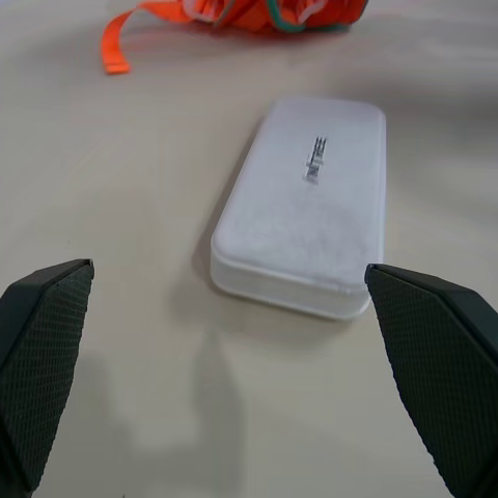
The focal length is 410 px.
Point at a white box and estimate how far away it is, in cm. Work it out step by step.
Pixel: (306, 202)
Edges: (235, 183), (384, 220)
Apparent size = √((384 - 235)² + (220 - 183)²) = 154 px
Real size ≈ 6.9 cm
Distance = focal length · real size / apparent size = 410 · 6.9 / 154 = 18.4 cm
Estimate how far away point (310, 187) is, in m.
0.19
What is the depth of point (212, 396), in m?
0.16
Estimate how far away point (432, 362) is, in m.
0.07
